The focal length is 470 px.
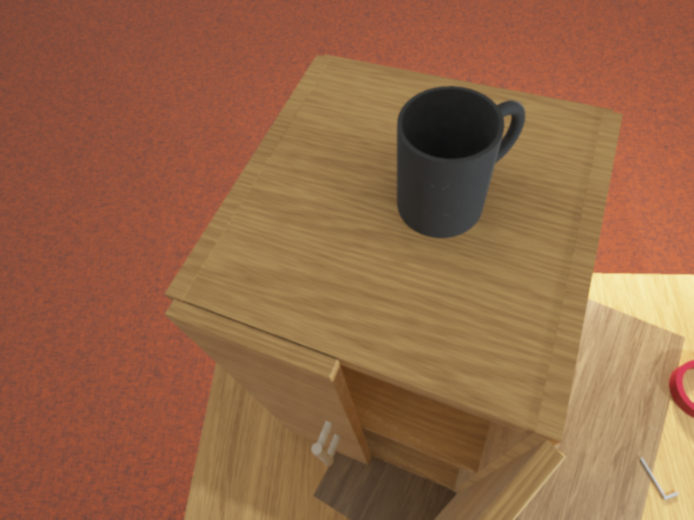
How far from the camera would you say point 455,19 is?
7.787ft

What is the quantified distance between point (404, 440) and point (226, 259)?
297 mm

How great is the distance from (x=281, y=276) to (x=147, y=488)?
136.2cm

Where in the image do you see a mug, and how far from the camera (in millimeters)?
(450, 133), 360 millimeters

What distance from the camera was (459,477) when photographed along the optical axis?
0.688 metres

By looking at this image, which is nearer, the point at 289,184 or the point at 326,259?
the point at 326,259

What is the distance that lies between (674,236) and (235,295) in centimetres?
180.5

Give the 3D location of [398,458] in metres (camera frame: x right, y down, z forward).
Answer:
(0.081, 0.310, 0.742)

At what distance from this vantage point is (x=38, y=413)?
156.1 centimetres

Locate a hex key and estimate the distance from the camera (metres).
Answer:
(656, 483), 0.703 metres

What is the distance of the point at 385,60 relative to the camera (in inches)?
89.35

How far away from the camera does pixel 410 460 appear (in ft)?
2.422

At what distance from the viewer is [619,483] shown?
0.711m

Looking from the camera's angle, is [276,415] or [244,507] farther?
[244,507]

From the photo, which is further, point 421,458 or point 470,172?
point 421,458

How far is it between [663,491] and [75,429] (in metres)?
1.588

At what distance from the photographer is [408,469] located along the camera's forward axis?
2.403 feet

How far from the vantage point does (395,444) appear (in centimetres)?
75.2

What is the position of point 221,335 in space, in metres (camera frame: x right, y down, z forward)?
(-0.091, 0.055, 0.345)
